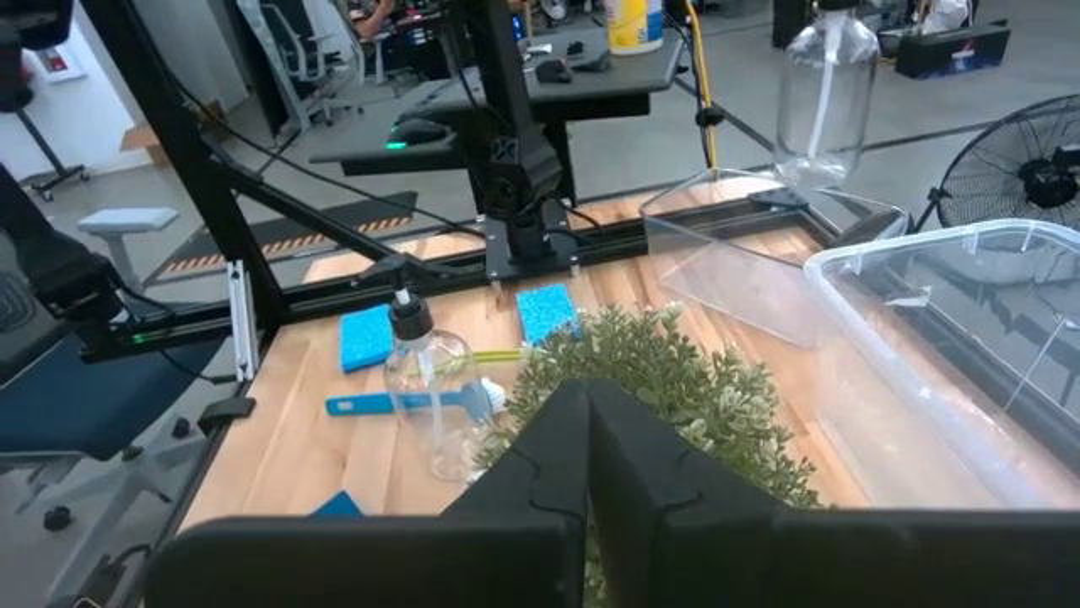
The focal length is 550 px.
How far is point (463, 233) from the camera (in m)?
0.879
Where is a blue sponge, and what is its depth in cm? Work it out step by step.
Pixel: (545, 309)
Opposite edges: (522, 320), (574, 307)
Apparent span = √((574 - 522)² + (320 - 307)²) = 54 px
Actual span ≈ 6.4 cm
Depth = focal length × actual span / apparent span = 550 × 6.4 / 54 = 65.2 cm
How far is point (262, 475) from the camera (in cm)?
52.9
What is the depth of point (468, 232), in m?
0.876
